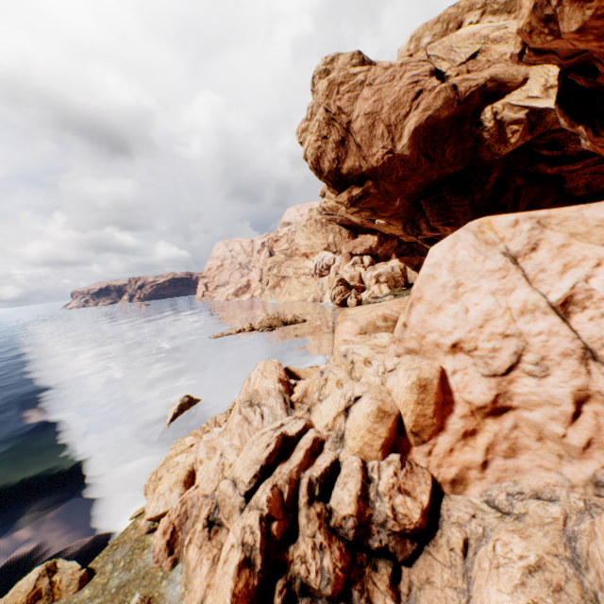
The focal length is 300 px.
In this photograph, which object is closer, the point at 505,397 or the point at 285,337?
the point at 505,397

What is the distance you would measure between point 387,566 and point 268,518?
340 centimetres

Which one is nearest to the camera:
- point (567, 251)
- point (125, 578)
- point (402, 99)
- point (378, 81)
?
point (567, 251)

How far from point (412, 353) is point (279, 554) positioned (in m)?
6.39

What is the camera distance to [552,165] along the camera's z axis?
32.1m

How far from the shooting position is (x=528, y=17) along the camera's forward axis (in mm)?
9227

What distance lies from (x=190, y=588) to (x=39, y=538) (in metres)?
9.53

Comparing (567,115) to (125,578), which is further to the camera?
(567,115)

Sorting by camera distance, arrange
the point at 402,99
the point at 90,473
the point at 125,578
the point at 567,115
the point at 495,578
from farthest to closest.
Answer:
the point at 402,99
the point at 90,473
the point at 567,115
the point at 125,578
the point at 495,578

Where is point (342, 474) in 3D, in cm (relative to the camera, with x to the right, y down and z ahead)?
(111, 479, 839)

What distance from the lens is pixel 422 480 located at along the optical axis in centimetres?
845

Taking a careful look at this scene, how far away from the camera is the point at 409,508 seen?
7762 mm

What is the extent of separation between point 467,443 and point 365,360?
149 inches

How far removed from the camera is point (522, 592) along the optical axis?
195 inches

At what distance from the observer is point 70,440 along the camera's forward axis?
21.1 metres

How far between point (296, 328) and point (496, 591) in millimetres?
45393

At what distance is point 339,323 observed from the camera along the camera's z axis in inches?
551

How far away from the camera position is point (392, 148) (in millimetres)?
32656

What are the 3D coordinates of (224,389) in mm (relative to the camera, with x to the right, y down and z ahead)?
(-7046, 7900, 27328)

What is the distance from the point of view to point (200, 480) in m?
10.9

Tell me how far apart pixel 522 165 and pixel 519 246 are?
3378cm

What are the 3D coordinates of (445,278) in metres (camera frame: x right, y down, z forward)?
(4.31, -0.69, 9.04)

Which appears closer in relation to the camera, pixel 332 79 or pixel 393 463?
pixel 393 463
